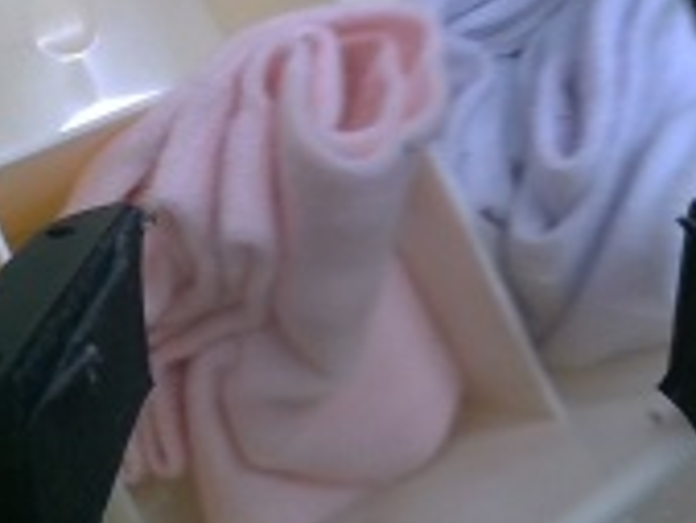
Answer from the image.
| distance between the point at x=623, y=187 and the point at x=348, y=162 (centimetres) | 4.3 |
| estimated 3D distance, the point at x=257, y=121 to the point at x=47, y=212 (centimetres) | 3.6 |
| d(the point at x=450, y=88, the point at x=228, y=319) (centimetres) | 4.9 |
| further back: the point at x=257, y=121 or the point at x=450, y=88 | point at x=450, y=88 |
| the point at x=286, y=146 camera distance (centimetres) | 10.0 |
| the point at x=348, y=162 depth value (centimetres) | 9.8 |
